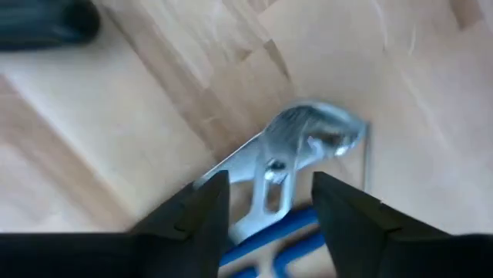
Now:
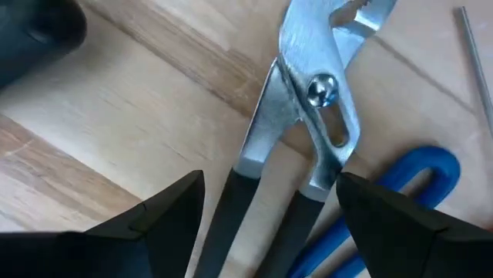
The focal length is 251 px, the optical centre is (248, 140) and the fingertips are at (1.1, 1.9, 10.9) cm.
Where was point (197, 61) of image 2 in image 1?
[180, 87]
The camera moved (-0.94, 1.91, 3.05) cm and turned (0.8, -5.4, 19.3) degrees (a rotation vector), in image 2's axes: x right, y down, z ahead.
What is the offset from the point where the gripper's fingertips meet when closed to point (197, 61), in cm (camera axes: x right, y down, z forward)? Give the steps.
Same point in image 1: (180, 87)
Lens distortion: small
Without the rotation = (180, 87) rotated by (-0.8, 5.4, -19.3) degrees = (192, 113)
Disparity in y = 113 - 61 = 52 px
Pixels from centre = 113 - 140 = -27 px
Depth = (focal length · move down - pixels from centre · move ahead) / disparity = (251 · 1.91 - (-27) · 3.05) / 52 = (479.41 - (-82.35)) / 52 = 561.76 / 52 = 10.8 cm
Right of the camera = (x - centre x) · depth / focal length = (197 - 248) · 10.8 / 251 = -2.2 cm
Down from the camera = (y - centre y) · depth / focal length = (61 - 140) · 10.8 / 251 = -3.4 cm
Offset = (right, down, depth) - fingertips = (-2.2, -3.4, 10.8) - (1.1, 1.9, 10.9) = (-3.3, -5.3, -0.1) cm
Would closing now pinch that exact spot? no
